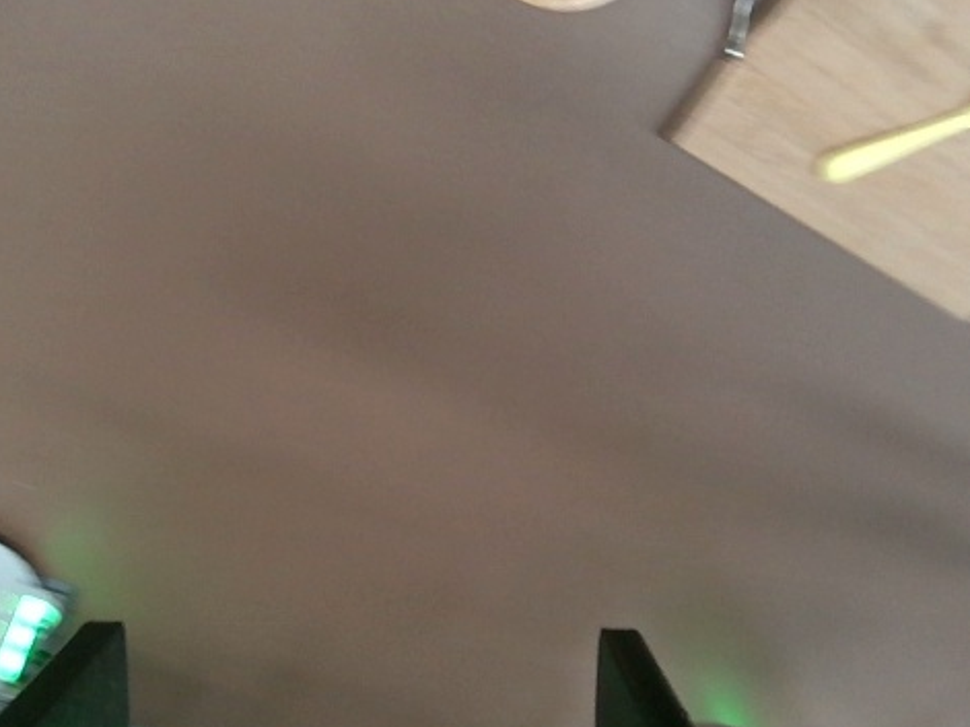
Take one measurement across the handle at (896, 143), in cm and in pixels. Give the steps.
Actual size ≈ 10.4 cm
Opposite edges: (819, 173), (966, 118)
Size in the image = √((966 − 819)² + (173 − 118)²) = 157 px
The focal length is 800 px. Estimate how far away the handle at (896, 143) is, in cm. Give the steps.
Depth = focal length × actual size / size in the image = 800 × 10.4 / 157 = 53.0 cm
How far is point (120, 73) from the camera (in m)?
0.492
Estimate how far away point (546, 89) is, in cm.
52.6
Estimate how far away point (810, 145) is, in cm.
55.2
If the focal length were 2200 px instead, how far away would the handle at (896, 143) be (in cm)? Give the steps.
Depth = focal length × actual size / size in the image = 2200 × 10.4 / 157 = 145.7 cm
